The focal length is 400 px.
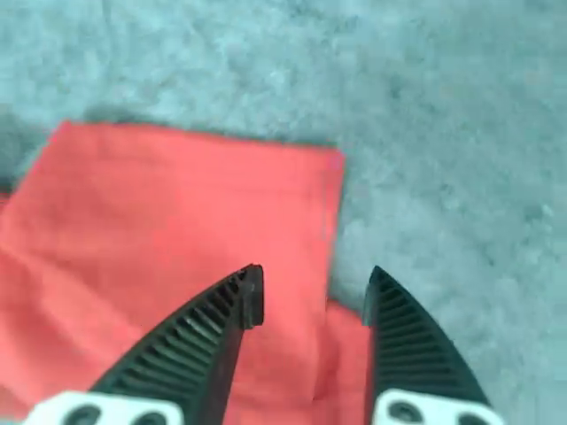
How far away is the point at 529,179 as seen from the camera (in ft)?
0.51

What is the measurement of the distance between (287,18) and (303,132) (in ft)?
0.13

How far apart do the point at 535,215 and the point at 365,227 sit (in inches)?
2.69

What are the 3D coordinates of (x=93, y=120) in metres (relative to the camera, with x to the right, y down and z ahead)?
(-0.074, -0.034, 0.150)

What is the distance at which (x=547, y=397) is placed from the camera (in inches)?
8.05

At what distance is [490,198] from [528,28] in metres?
0.06

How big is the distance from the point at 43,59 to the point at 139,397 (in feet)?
0.41

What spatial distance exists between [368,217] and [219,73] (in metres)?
0.08

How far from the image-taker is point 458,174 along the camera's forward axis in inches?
6.16

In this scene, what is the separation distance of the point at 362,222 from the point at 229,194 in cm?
5.6

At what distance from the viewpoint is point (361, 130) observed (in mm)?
150

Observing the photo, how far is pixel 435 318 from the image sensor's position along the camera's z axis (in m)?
0.18

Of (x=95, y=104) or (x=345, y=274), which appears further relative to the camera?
(x=345, y=274)

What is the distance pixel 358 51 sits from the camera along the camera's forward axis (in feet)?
0.46

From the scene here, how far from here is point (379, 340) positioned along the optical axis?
95 millimetres

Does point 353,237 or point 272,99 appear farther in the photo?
point 353,237

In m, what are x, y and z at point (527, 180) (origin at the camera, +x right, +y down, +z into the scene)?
(0.092, -0.013, 0.157)

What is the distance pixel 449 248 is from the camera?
169mm

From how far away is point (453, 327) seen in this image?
186mm

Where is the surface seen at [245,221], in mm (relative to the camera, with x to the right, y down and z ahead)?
(-19, 4, 159)
